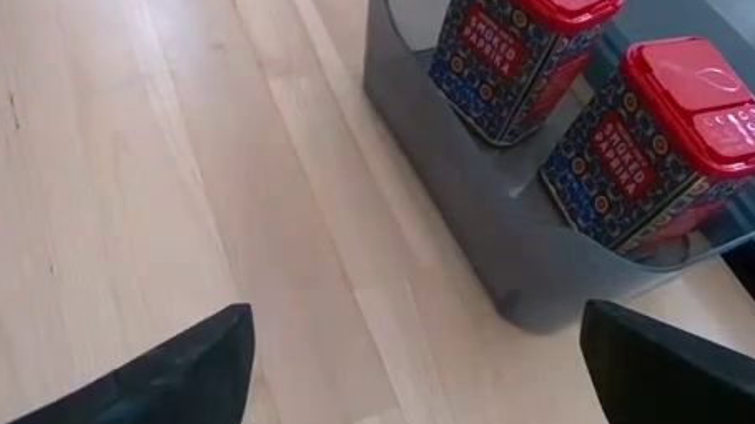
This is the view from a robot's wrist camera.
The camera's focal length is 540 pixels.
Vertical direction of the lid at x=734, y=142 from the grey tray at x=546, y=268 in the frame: up
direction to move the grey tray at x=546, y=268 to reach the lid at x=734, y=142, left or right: right
